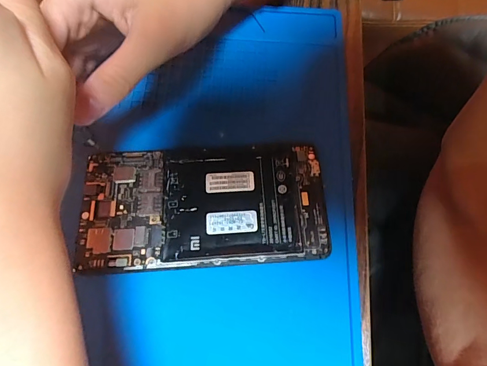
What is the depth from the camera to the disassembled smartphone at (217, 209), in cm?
21.0
